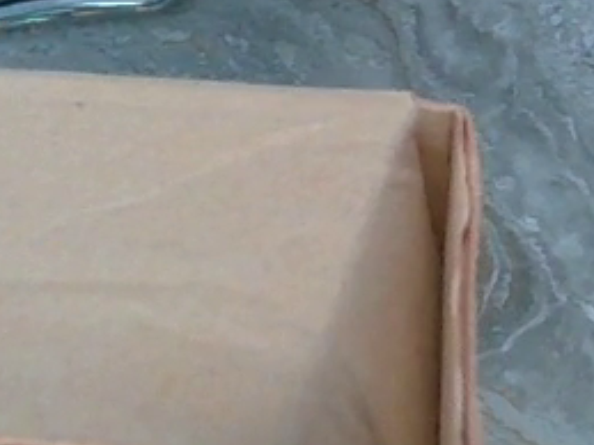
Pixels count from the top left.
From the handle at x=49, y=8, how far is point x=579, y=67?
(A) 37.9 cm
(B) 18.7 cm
B
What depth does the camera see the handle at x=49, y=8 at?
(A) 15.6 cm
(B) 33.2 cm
B
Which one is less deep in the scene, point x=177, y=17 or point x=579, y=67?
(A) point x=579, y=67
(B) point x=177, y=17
A
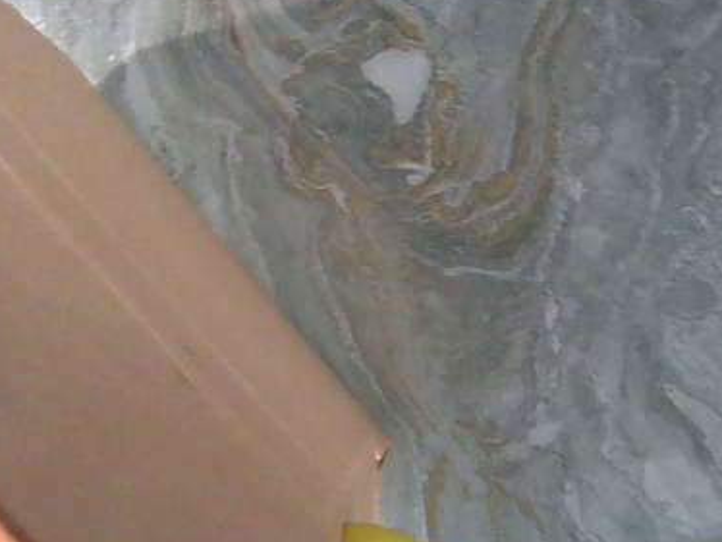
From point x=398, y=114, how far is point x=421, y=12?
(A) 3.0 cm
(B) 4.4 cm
A
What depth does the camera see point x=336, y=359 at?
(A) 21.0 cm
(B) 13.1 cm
A
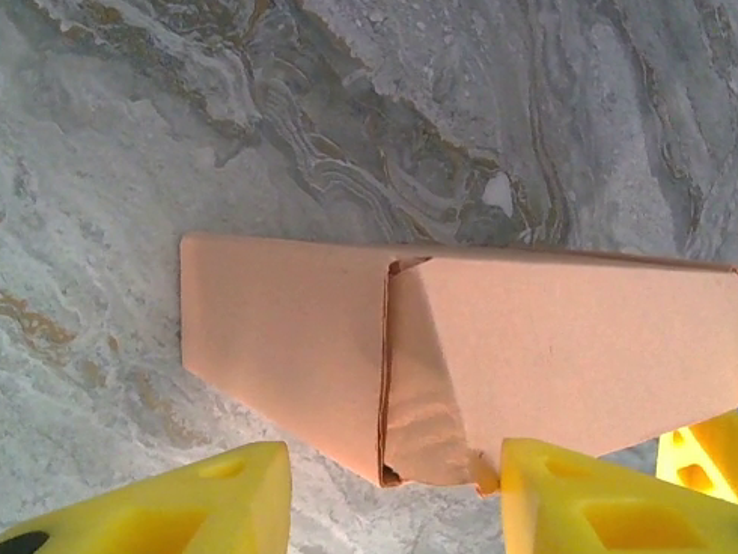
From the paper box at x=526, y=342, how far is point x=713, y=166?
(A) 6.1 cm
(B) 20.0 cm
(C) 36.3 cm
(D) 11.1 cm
C
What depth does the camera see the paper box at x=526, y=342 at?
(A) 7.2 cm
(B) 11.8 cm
B
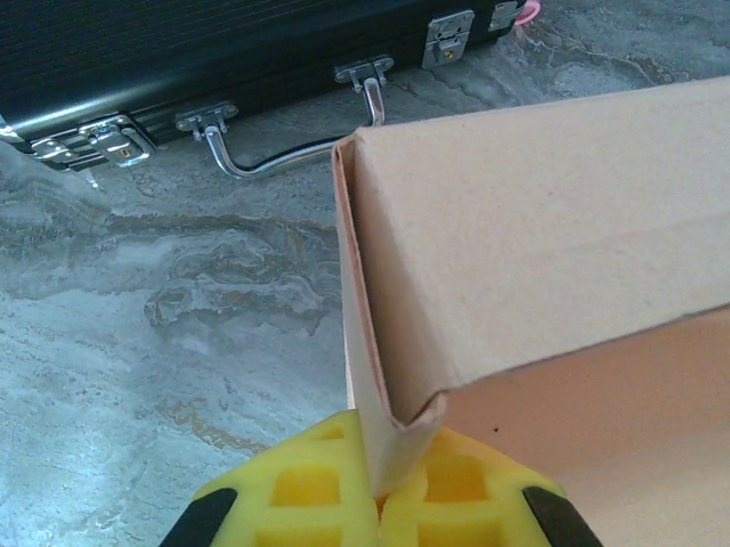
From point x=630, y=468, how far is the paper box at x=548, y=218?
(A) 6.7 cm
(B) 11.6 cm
B
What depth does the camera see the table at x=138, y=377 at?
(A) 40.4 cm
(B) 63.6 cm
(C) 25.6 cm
C
